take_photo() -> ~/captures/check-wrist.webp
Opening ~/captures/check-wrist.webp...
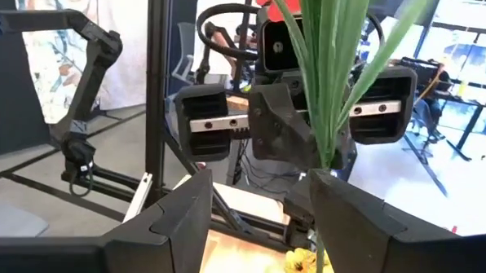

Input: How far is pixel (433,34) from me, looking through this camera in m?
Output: Approximately 3.57 meters
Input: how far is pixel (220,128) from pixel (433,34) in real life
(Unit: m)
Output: Approximately 4.46 meters
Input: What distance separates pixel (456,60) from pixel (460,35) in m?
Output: Approximately 0.32 meters
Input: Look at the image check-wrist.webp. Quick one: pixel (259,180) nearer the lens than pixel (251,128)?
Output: No
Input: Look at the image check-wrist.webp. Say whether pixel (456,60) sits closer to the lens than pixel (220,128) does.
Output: No
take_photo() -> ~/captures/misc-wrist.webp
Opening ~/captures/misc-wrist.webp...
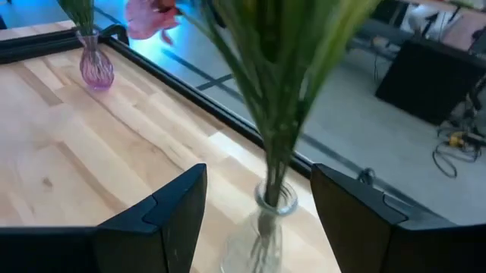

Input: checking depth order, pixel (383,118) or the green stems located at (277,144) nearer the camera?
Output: The green stems located at (277,144)
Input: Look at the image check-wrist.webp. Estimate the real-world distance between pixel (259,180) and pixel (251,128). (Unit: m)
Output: Approximately 1.96 meters
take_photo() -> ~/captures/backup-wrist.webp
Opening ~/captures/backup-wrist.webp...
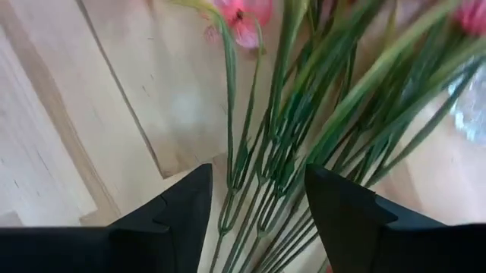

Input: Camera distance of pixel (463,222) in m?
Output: Approximately 0.16 meters
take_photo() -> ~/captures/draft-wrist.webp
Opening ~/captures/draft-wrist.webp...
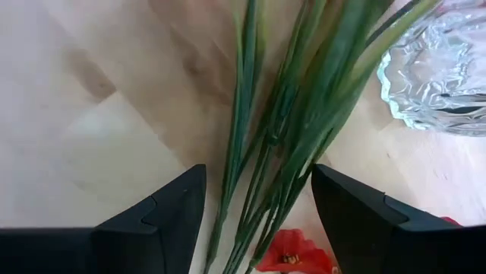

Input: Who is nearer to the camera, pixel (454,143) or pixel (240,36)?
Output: Pixel (240,36)
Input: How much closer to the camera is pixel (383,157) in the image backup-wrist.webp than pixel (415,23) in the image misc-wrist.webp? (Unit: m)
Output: 2.16 meters
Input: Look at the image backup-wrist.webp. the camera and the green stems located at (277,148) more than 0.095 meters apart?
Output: Yes
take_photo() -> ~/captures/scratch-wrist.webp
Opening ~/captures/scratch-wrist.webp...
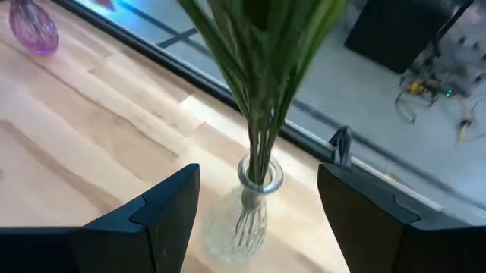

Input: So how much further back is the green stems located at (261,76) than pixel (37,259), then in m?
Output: Approximately 0.06 meters
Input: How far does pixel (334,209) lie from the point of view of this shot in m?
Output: Approximately 0.09 meters
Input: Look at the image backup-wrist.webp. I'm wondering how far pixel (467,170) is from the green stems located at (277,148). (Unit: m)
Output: Approximately 0.13 meters
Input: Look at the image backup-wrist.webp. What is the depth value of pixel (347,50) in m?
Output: Approximately 0.14 meters
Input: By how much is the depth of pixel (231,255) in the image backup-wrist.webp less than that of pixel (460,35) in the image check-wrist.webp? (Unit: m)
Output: 3.33 meters
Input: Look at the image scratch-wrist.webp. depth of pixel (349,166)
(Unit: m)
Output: Approximately 0.36 meters
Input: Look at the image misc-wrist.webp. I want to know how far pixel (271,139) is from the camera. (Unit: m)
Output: Approximately 0.14 meters
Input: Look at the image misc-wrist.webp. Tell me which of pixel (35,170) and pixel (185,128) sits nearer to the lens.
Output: Pixel (35,170)
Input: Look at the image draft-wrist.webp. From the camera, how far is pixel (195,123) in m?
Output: Approximately 0.11 meters
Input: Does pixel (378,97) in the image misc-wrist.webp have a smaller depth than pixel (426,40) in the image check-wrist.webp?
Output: Yes
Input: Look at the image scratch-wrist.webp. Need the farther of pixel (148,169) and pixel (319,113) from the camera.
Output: Pixel (319,113)
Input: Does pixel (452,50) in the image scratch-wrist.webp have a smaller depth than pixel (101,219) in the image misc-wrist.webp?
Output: No
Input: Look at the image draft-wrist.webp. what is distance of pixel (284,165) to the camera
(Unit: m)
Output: Approximately 0.12 meters
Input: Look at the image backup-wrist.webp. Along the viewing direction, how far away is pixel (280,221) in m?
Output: Approximately 0.16 meters
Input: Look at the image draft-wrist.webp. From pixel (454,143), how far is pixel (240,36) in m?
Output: Approximately 0.14 meters
